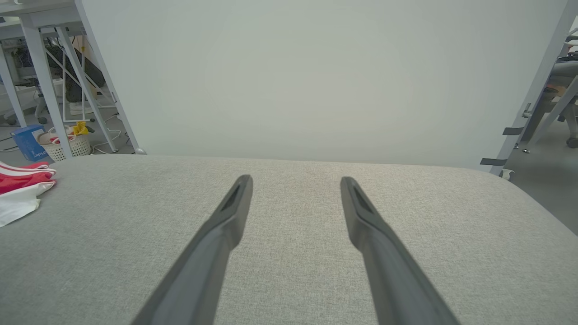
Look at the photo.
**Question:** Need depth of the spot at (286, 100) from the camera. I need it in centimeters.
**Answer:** 61.8 centimetres

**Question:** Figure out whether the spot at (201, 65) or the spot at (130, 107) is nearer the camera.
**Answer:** the spot at (201, 65)

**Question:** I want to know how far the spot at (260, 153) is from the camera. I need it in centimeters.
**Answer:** 72.7 centimetres

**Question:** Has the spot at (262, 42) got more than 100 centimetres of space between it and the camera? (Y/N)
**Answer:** N

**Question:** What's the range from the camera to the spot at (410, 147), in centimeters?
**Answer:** 61.5 centimetres

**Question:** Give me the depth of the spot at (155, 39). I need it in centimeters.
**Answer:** 60.6 centimetres

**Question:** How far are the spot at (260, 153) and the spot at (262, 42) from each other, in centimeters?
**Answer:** 32.7 centimetres

